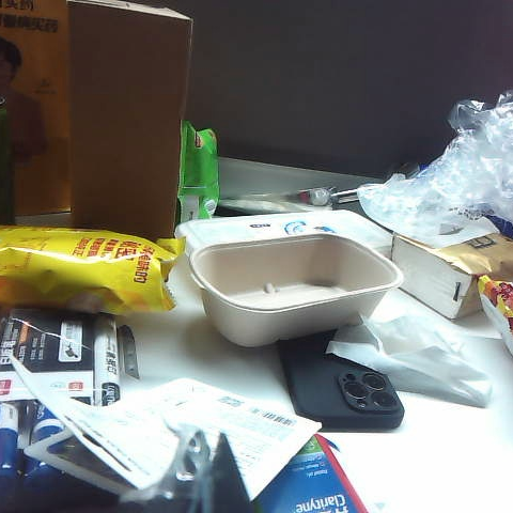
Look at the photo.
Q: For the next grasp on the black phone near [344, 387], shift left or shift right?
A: Right
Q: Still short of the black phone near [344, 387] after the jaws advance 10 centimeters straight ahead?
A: Yes
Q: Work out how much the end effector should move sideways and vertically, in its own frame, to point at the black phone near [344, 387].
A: Right 7.3 centimeters, then down 17.8 centimeters
